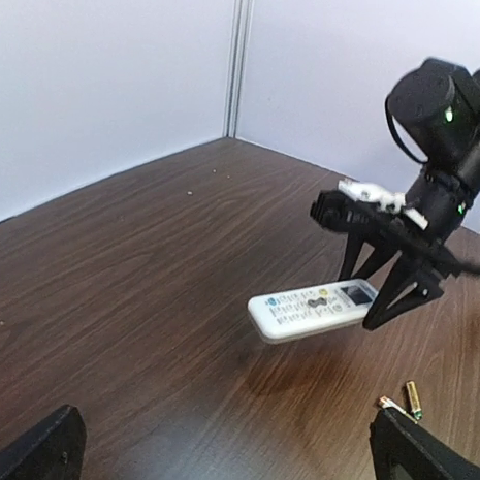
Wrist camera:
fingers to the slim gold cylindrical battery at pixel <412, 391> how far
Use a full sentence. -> Measured at the fingertips, my distance to the slim gold cylindrical battery at pixel <412, 391> is 28.0 centimetres.
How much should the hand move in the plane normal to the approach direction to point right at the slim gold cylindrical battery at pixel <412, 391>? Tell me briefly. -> Shift 18.2 centimetres right and 15.6 centimetres down.
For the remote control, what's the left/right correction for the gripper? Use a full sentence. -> The left-right offset of the remote control with respect to the end effector is 5.3 centimetres right.
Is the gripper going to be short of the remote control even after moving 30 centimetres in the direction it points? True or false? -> False
